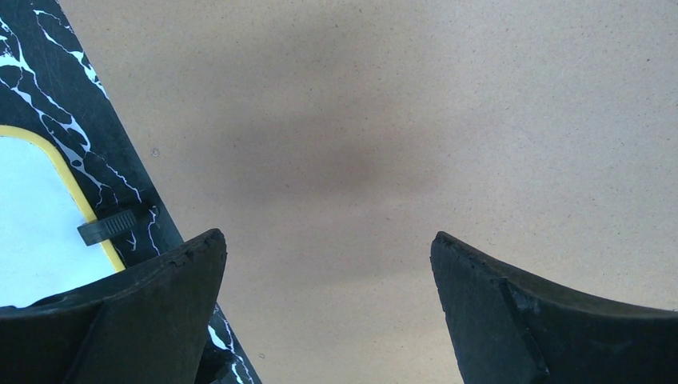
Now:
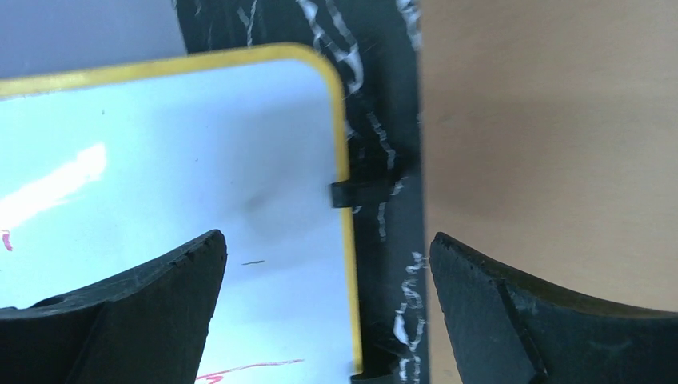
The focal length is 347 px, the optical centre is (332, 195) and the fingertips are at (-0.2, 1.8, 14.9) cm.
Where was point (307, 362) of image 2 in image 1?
out of view
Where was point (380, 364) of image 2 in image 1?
[209, 373]
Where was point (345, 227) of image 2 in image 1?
[112, 258]
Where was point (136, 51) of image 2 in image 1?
out of view
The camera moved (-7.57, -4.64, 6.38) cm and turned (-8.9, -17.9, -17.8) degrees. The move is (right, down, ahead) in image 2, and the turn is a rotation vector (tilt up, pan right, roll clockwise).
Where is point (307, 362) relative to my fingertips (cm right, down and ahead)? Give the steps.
Same point in image 1: out of view, so can't triangulate
Depth by eye ≈ 23.6 cm
Right of the camera = (x - centre x) × depth / focal length = (307 - 332) × 23.6 / 347 = -1.7 cm
Down from the camera = (y - centre y) × depth / focal length = (362 - 195) × 23.6 / 347 = 11.4 cm
From the fingertips = (right, down, depth) - fingertips = (-1.7, 11.4, 23.6) - (-0.2, 1.8, 14.9) = (-1.5, 9.6, 8.7) cm
Would the fingertips close on that exact spot? no
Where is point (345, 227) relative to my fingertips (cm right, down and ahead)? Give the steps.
Same point in image 1: (112, 258)
Lens distortion: small
Corrected for the turn = (112, 258) rotated by (8.9, 17.9, 17.8) degrees = (242, 154)
Shift in x = 242 - 345 = -103 px
Pixels from centre = 242 - 332 = -90 px
Depth = (focal length × move right - pixels from centre × move ahead) / shift = (347 × (-7.57) - (-90) × 6.38) / (-103) = (-2626.79 - (-574.2)) / (-103) = -2052.59 / (-103) = 19.9 cm
Right of the camera = (x - centre x) × depth / focal length = (345 - 332) × 19.9 / 347 = 0.7 cm
Down from the camera = (y - centre y) × depth / focal length = (227 - 195) × 19.9 / 347 = 1.8 cm
From the fingertips = (right, down, depth) - fingertips = (0.7, 1.8, 19.9) - (-0.2, 1.8, 14.9) = (0.9, 0.0, 5.0) cm
Would the fingertips close on that exact spot? no
